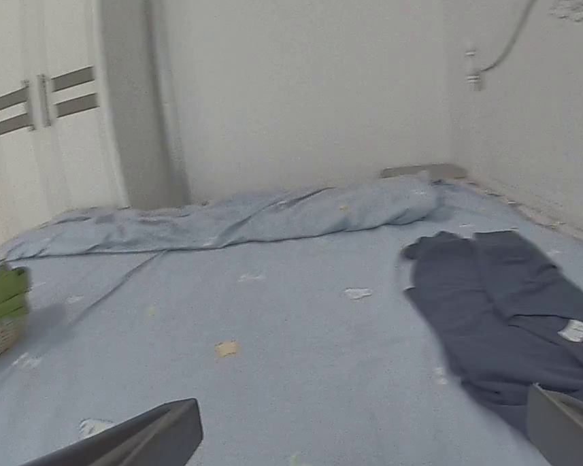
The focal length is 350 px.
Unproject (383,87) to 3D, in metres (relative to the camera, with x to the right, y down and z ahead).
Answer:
(0.477, -0.787, 1.767)

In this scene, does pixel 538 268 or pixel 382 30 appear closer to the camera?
pixel 538 268

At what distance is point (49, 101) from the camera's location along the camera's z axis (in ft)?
4.800

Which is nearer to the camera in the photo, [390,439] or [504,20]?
[390,439]

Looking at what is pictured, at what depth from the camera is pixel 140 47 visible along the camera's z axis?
169.4cm

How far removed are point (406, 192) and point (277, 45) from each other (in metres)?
1.264

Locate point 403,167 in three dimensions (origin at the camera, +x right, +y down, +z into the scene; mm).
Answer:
(602, -360, 1826)

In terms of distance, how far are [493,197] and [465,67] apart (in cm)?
69.4

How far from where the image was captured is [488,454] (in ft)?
0.812

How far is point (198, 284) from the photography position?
0.725m

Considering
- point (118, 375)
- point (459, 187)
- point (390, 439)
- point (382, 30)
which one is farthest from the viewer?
point (382, 30)

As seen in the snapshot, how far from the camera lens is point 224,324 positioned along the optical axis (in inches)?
21.92

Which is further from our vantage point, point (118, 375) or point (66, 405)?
point (118, 375)

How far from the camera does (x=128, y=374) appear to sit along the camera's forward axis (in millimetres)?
452

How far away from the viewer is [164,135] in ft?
6.458

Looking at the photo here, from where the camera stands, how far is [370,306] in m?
0.541

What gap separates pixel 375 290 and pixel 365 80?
1.515 m

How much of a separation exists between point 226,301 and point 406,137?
1.546 metres

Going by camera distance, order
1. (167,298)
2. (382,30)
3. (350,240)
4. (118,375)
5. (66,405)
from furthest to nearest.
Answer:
(382,30), (350,240), (167,298), (118,375), (66,405)

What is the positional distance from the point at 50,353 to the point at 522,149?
1240 millimetres

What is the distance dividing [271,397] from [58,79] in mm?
1732

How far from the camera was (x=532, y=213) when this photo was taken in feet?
2.656

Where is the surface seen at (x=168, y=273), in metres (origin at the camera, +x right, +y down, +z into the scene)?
(-0.286, 0.092, 0.807)
